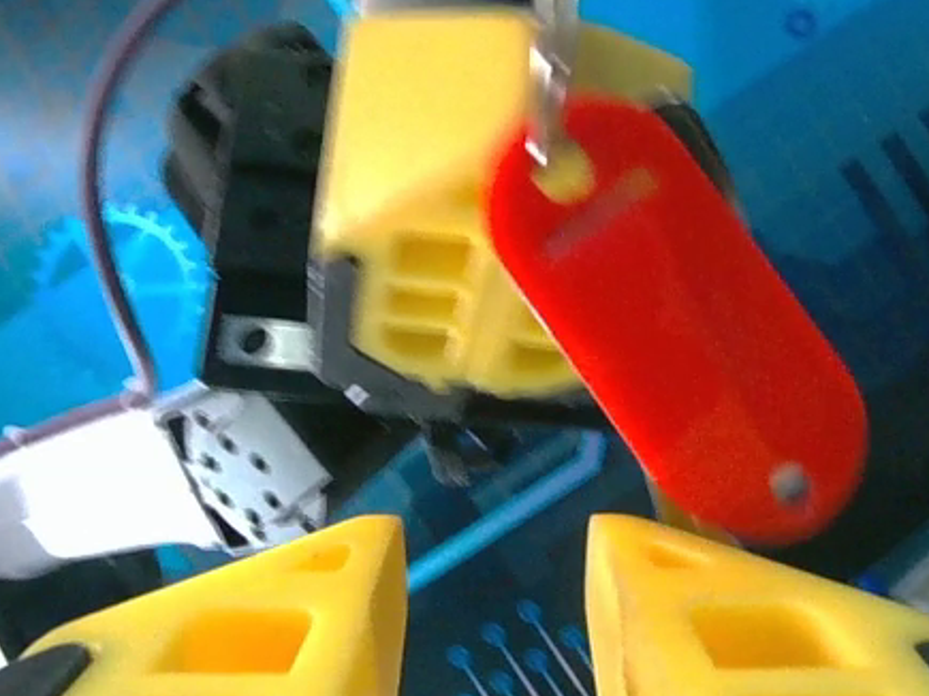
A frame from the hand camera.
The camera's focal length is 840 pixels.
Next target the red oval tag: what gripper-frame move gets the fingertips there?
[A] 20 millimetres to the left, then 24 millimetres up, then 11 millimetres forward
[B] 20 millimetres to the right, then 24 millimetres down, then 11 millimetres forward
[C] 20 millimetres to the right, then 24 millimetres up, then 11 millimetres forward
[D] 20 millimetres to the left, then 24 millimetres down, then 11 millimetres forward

C

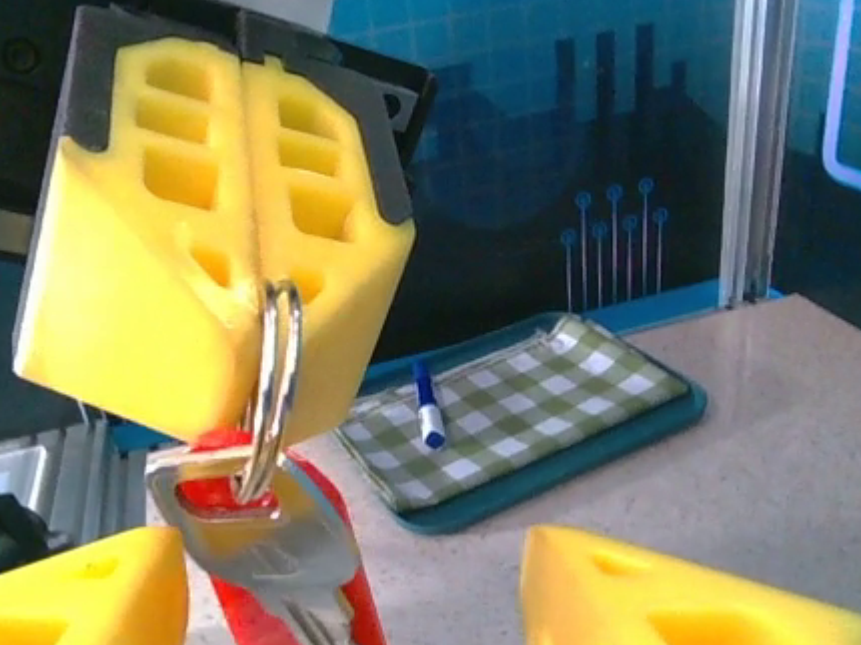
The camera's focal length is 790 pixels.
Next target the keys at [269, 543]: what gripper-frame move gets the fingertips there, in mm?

10 millimetres to the left, then 5 millimetres up, then 1 millimetre back

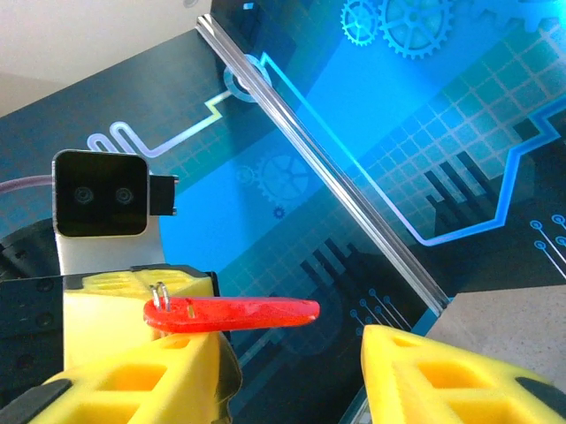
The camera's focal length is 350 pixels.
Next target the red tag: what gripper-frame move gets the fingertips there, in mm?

13 millimetres to the left, then 12 millimetres up, then 2 millimetres back

